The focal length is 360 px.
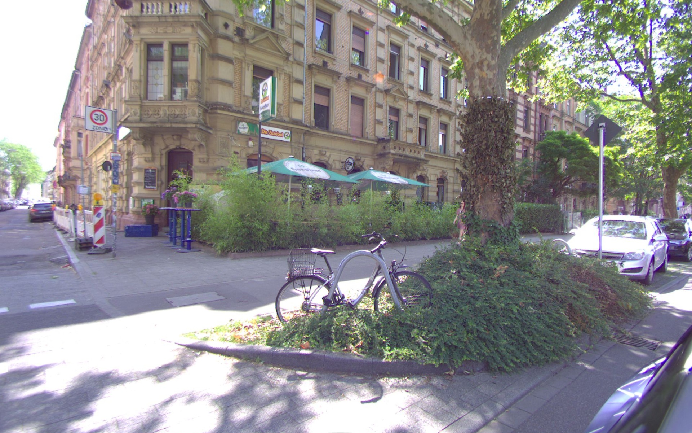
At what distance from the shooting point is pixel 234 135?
15.2 m

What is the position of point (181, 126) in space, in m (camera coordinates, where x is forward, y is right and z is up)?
(13.50, -6.02, 3.13)

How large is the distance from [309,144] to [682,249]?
49.4 ft

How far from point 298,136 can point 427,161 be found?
28.8 ft

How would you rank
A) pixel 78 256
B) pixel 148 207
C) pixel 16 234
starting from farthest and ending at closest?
pixel 16 234 > pixel 148 207 > pixel 78 256

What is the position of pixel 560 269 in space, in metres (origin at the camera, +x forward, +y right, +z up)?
(4.89, 3.00, -0.75)

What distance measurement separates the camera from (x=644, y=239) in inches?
321

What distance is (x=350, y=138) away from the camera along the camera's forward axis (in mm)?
19457

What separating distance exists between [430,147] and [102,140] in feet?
69.2

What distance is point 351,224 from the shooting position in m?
11.5

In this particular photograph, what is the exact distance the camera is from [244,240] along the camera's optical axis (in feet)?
31.2

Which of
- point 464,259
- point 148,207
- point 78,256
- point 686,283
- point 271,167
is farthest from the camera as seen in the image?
point 148,207

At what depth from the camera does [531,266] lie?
16.1 feet

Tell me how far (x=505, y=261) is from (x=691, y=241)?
39.5ft

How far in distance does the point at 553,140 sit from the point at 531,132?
35.8 feet

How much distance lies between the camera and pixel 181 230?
36.2 ft

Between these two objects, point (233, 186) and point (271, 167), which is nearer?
point (233, 186)

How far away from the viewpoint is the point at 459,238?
18.2 feet

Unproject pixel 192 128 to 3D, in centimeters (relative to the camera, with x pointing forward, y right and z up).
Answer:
(1365, -569, 309)

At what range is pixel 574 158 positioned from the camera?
78.6ft

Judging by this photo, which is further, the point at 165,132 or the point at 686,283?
the point at 165,132

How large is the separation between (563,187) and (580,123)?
23357mm

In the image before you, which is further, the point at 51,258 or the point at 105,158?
the point at 105,158
